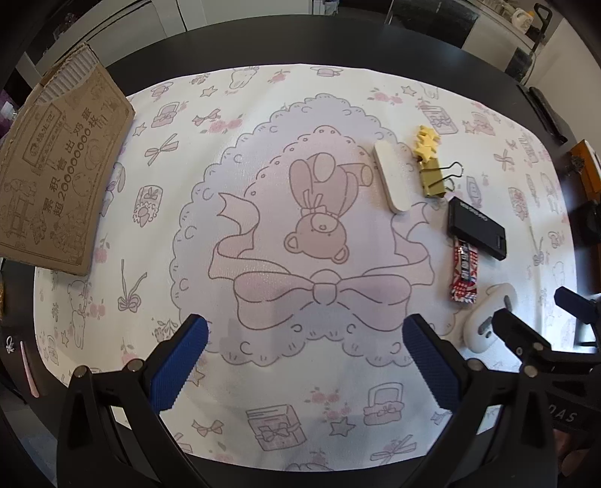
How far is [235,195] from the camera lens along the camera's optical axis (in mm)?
166

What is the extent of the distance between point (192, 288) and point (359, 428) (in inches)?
6.37

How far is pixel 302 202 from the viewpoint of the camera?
0.165 m

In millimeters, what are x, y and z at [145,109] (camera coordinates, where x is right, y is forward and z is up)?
(-195, 192, 169)

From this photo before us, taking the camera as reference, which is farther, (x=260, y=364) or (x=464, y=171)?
(x=464, y=171)

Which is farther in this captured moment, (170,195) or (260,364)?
(170,195)

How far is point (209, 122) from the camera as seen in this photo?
0.598ft

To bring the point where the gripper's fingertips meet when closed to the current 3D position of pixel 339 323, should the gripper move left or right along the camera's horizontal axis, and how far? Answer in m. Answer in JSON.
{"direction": "right", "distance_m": 0.023}

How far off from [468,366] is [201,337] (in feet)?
0.396

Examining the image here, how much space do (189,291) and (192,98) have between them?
8.03 inches

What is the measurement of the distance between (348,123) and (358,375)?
20.4 cm

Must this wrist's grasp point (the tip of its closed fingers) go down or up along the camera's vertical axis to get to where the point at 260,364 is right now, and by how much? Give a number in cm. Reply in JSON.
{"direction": "down", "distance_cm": 4.4}

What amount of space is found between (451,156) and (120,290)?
0.327 meters

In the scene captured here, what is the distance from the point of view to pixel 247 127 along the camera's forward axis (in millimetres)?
180

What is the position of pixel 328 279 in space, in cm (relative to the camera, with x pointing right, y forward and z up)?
(1.5, 15.3, -2.1)

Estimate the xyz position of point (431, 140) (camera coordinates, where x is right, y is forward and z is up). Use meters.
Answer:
(0.116, 0.173, 0.100)

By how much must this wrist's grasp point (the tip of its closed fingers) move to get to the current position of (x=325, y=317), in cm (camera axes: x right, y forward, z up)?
(1.3, 1.7, -1.1)

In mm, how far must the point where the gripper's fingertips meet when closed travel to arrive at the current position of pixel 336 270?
38

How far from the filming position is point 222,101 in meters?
0.189

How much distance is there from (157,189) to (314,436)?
0.237 meters

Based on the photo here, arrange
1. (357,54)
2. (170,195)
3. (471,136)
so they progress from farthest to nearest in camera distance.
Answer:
(357,54) > (471,136) > (170,195)

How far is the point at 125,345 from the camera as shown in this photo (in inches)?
5.43

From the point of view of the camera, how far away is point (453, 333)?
0.475 feet

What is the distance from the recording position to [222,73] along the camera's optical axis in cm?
20.1

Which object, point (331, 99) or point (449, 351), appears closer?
point (449, 351)

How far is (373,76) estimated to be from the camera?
0.201 m

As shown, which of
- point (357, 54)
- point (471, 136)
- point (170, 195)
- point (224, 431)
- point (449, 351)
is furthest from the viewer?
point (357, 54)
